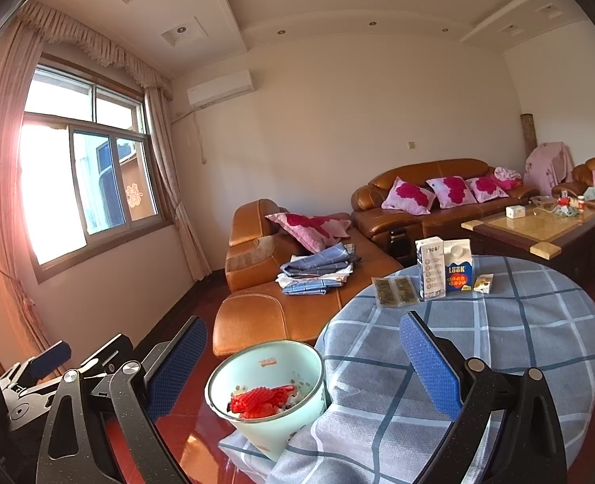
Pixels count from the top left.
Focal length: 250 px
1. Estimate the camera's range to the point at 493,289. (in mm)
about 409mm
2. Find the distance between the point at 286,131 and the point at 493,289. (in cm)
about 271.4cm
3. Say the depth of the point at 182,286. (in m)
about 2.432m
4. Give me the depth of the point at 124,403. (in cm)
about 5.0cm
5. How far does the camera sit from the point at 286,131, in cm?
about 267.0cm
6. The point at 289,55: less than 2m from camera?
no
